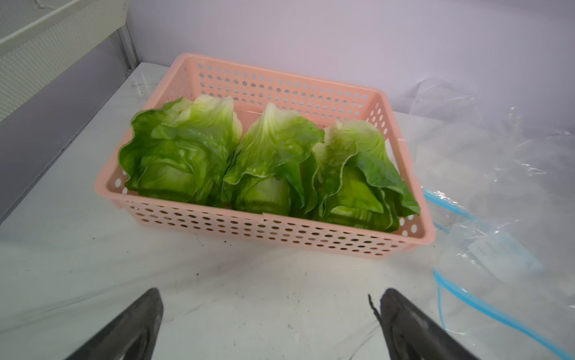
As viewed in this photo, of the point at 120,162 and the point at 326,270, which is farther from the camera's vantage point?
the point at 326,270

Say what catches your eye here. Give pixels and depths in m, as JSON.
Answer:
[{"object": "pale label", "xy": [489, 252], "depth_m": 0.332}, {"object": "bag", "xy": [514, 160], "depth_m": 0.468}]

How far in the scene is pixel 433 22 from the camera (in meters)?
0.40

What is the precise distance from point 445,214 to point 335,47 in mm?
341

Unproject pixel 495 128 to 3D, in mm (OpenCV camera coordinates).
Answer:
(476, -112, 526)

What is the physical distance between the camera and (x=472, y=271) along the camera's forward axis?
0.31 m

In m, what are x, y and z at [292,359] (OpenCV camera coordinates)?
(0.004, 0.165, 0.218)

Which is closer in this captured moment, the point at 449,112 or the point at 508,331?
the point at 508,331

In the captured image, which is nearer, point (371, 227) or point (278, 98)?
point (371, 227)

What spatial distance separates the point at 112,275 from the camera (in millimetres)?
226

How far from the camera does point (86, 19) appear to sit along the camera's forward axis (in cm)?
17.8

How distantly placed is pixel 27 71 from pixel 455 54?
607 millimetres

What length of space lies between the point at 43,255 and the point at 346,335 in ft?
1.11

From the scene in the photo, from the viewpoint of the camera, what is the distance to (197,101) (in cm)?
28.5

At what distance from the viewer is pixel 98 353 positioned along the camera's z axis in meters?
0.06

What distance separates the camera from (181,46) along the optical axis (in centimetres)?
44.0

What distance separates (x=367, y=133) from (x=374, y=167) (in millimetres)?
66

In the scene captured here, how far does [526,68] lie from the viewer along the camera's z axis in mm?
453
